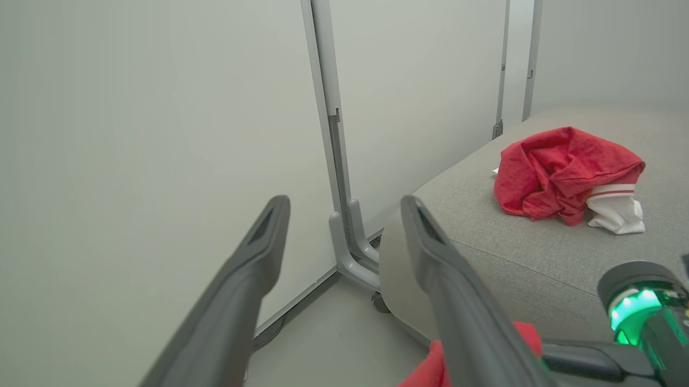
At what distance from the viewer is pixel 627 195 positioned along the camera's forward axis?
13.85 inches

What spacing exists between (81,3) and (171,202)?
29.7 cm

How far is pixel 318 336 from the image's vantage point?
0.737 meters

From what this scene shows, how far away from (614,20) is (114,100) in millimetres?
1548

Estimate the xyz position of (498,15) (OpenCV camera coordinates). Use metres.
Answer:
(0.663, -0.770, 1.189)

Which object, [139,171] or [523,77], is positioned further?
[523,77]

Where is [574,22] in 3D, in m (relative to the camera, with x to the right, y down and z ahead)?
(0.933, -0.692, 1.091)

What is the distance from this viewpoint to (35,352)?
407 mm

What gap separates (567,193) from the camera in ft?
1.259

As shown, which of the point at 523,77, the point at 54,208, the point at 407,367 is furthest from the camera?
the point at 523,77

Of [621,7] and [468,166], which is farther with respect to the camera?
[621,7]

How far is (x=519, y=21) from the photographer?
1238mm

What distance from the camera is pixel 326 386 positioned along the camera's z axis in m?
0.621

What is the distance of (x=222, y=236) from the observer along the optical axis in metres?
0.572

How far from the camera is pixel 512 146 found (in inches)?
17.69

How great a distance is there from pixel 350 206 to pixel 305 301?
0.301 m

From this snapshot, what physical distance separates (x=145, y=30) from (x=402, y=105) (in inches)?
26.06

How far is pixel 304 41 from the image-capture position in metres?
0.595

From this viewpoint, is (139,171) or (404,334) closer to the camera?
(139,171)

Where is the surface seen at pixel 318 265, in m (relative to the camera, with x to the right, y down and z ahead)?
(-0.069, 0.192, 0.788)

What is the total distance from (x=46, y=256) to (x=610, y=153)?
76.6 centimetres

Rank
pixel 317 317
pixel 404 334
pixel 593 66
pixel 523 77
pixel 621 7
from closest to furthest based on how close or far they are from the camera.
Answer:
pixel 404 334 → pixel 317 317 → pixel 621 7 → pixel 593 66 → pixel 523 77

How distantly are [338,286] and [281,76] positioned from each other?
60.4 centimetres
